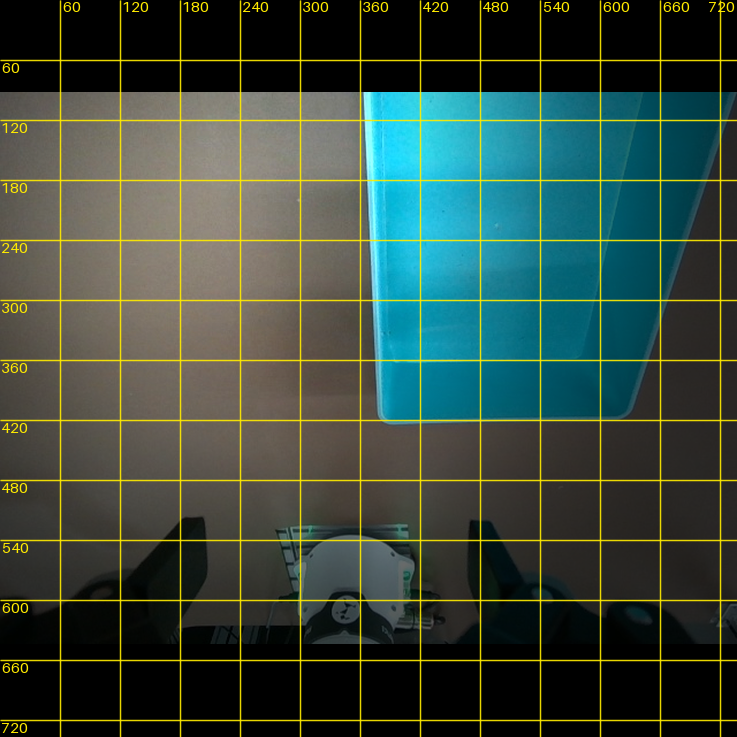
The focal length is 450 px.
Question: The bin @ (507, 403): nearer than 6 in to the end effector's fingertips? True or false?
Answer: false

